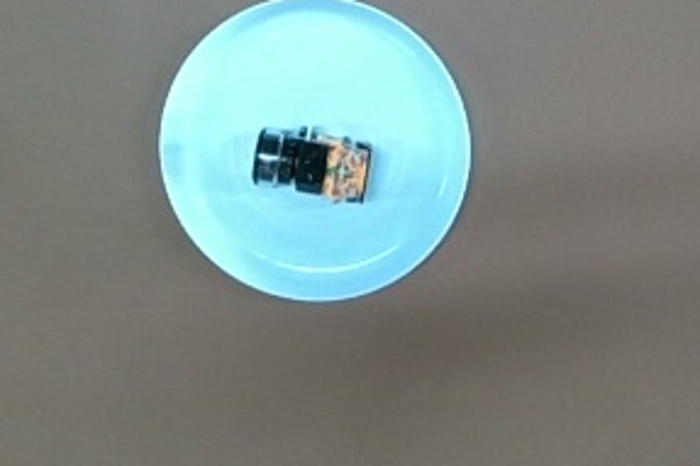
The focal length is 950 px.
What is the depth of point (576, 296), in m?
0.598
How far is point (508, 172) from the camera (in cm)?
58.3
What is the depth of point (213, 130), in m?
0.570
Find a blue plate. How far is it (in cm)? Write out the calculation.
Location: (328, 62)
Endpoints: (246, 10), (384, 287)
Apparent span = sqrt((384 - 246)^2 + (287 - 10)^2) = 309 px
Real span ≈ 18.5 cm
Depth = focal length * real span / apparent span = 950 * 18.5 / 309 = 56.9 cm
